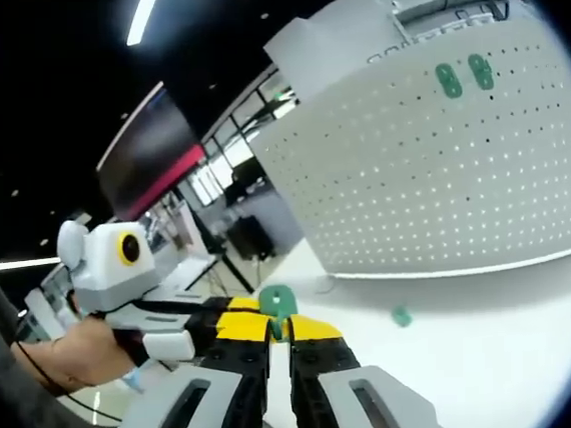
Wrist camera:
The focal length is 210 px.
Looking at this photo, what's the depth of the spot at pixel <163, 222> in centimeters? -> 421.4
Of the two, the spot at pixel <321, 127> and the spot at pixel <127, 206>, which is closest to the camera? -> spot at pixel <321, 127>
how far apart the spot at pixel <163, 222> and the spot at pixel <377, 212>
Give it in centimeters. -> 483.6
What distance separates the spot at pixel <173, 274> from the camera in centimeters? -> 87.9
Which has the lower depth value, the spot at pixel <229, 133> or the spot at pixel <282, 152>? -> spot at pixel <282, 152>
